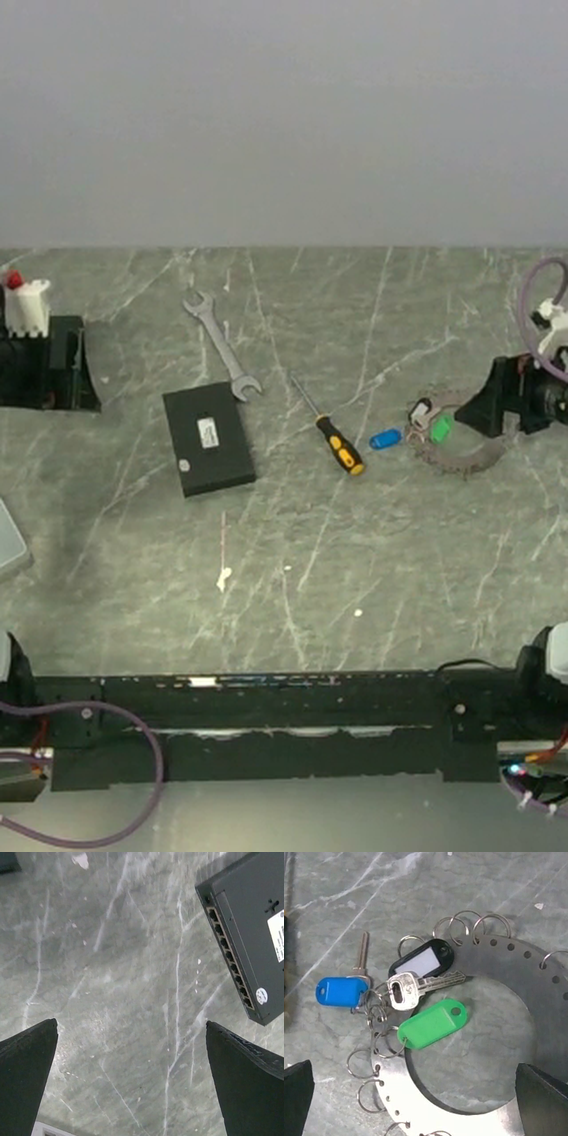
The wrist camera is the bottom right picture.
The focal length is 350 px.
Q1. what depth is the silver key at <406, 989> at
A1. Around 23.5 cm.

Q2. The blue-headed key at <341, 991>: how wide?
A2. Around 2.2 cm.

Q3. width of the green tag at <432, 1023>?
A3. Around 2.2 cm.

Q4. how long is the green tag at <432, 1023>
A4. Around 4.9 cm.

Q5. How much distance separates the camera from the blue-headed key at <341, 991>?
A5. Around 25.7 cm.

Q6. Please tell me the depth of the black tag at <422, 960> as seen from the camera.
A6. Around 23.3 cm.

